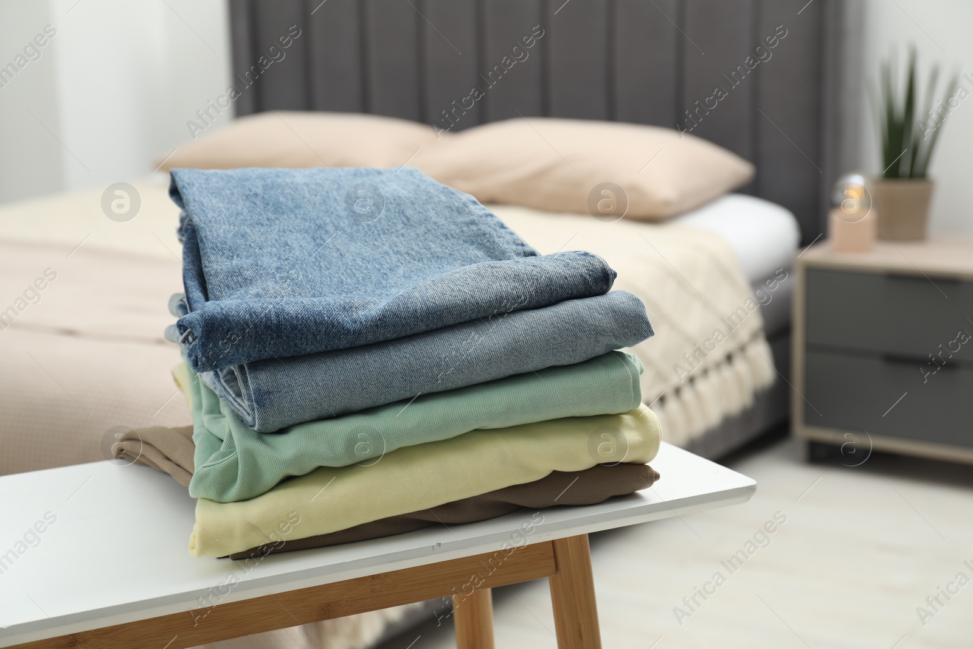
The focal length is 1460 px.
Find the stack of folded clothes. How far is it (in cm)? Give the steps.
Position in the image: (387, 362)
Opposite edges: (168, 331), (655, 416)
Size in the image = sqrt((655 - 168)^2 + (416 - 331)^2) = 494 px
True size ≈ 38.8 cm
Distance = focal length * true size / size in the image = 1460 * 38.8 / 494 = 114.7 cm
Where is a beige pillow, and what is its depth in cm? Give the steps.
Position in the image: (586, 166)
Opposite edges: (419, 160), (752, 175)
Size in the image = sqrt((752 - 419)^2 + (175 - 160)^2) = 333 px
True size ≈ 54.6 cm
Distance = focal length * true size / size in the image = 1460 * 54.6 / 333 = 239.4 cm
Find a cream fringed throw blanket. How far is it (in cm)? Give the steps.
Position in the image: (679, 312)
Opposite edges: (510, 205), (751, 402)
Size in the image = sqrt((751 - 510)^2 + (402 - 205)^2) = 311 px
True size ≈ 46.3 cm
Distance = focal length * true size / size in the image = 1460 * 46.3 / 311 = 217.4 cm
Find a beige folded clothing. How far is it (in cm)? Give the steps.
Position in the image: (455, 512)
Opposite edges: (113, 449), (650, 485)
Size in the image = sqrt((650 - 113)^2 + (485 - 449)^2) = 538 px
True size ≈ 42.7 cm
Distance = focal length * true size / size in the image = 1460 * 42.7 / 538 = 115.9 cm
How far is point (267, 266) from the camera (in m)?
1.183
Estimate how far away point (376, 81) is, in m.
2.966
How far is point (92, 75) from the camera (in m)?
3.227
